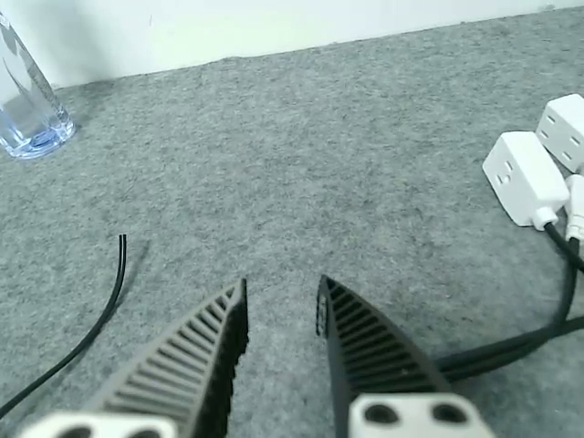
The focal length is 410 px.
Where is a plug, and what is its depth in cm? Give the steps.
Pixel: (526, 180)
Endpoints: (501, 135), (549, 222)
Size in pixels = √((549 - 501)² + (222 - 135)²) = 99 px
Actual size ≈ 5.6 cm
Depth = focal length · actual size / size in pixels = 410 · 5.6 / 99 = 23.2 cm
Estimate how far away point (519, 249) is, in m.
0.22
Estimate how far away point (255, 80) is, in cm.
39.0
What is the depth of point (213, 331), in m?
0.10
